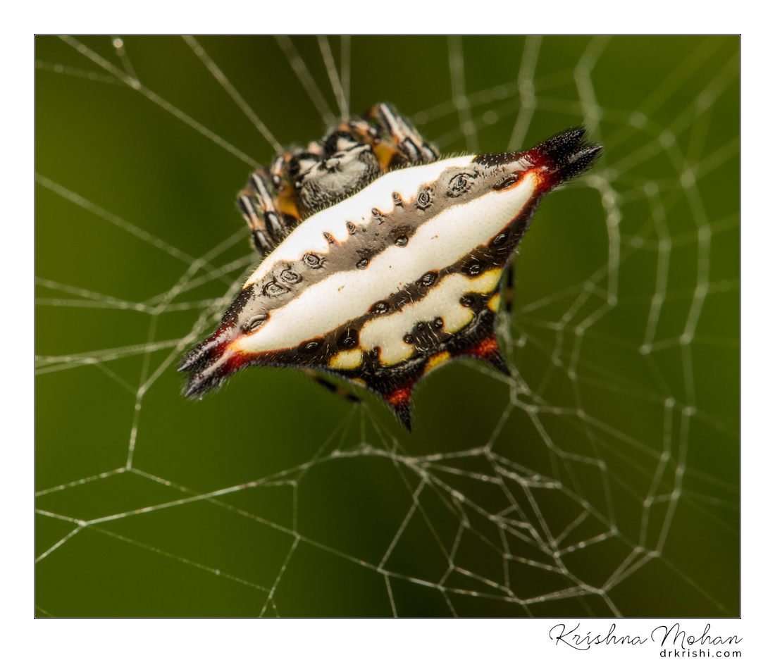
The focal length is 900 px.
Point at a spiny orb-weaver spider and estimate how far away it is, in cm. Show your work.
Position in the image: (381, 255)
Opposite edges: (180, 370), (592, 144)
Size in pixels = √((592 - 180)² + (370 - 144)²) = 470 px
True size ≈ 1.3 cm
Depth = focal length · true size / size in pixels = 900 · 1.3 / 470 = 2.5 cm
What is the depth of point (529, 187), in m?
0.02
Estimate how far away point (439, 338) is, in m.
0.03
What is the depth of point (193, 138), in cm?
3.1
